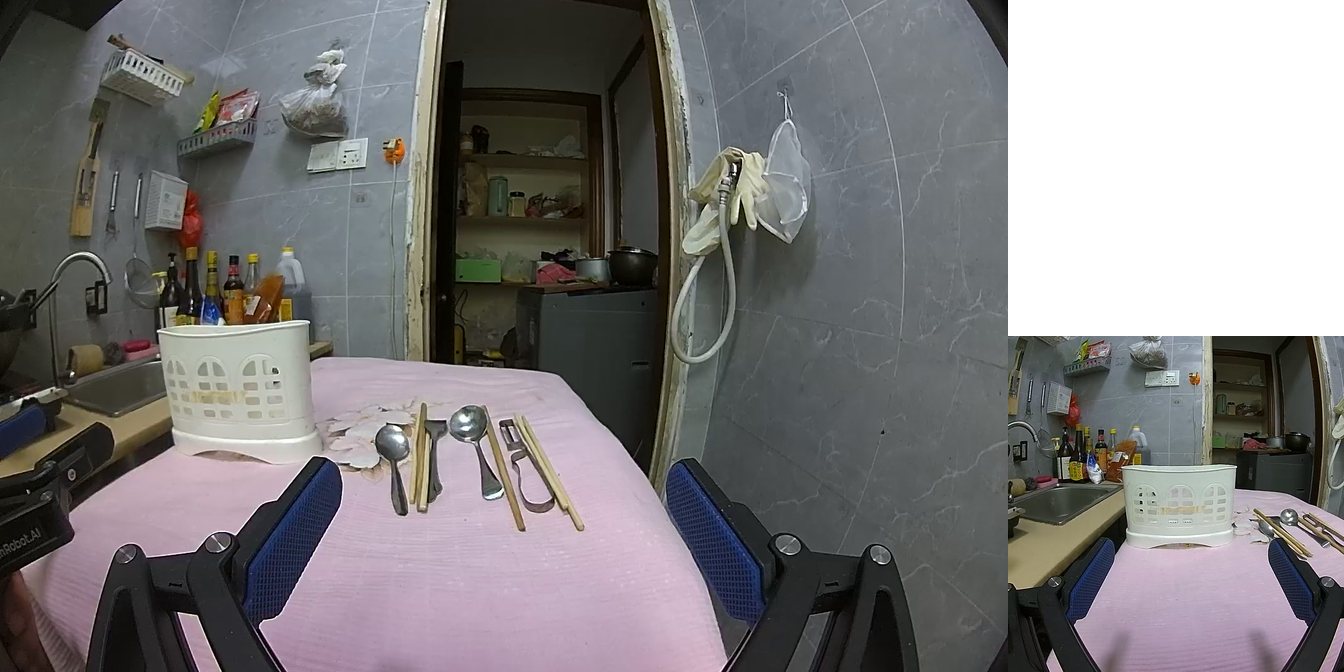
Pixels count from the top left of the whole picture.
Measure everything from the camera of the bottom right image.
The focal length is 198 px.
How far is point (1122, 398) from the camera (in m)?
0.91
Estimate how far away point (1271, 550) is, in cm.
10.4
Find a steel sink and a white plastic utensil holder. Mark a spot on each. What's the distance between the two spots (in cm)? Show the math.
Steel sink: pixel (1065, 502), depth ≈ 71.6 cm
White plastic utensil holder: pixel (1180, 504), depth ≈ 29.3 cm
Gap in the image plane ≈ 51.0 cm
Depth gap = 71.6 - 29.3 = 42.3 cm
Total distance = √(gap in the image plane² + depth gap²) = √(51.0² + 42.3²) = 66.3 cm
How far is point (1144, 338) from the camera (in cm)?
77.5
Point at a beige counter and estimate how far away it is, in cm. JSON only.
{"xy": [1027, 550], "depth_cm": 22.7}
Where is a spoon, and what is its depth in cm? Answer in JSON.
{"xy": [1289, 517], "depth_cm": 39.5}
